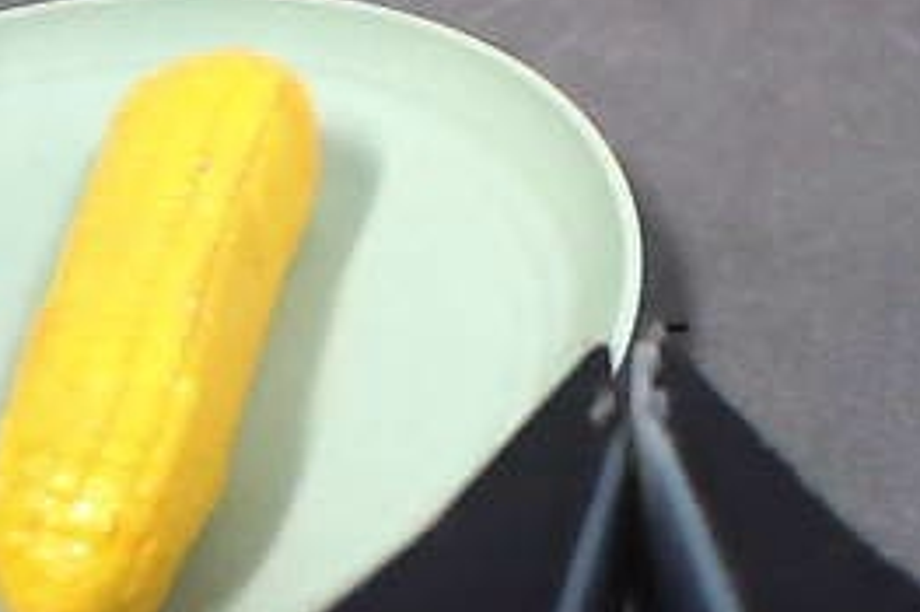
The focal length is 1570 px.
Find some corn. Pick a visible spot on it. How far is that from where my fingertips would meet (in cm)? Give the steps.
Where the fingertips would meet: pixel (631, 383), depth ≈ 13.4 cm
Corn: pixel (110, 452), depth ≈ 24.2 cm
Forward = object depth - fingertip depth = 24.2 - 13.4 = 10.8 cm
Right of the fingertips ≈ -8.0 cm
Down from the fingertips ≈ 3.1 cm
Distance = √(forward² + right² + down²) = √(10.8² + (-8.0)² + 3.1²) = 13.8 cm
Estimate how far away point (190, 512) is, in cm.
24.9
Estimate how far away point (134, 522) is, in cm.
23.7
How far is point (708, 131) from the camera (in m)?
0.374
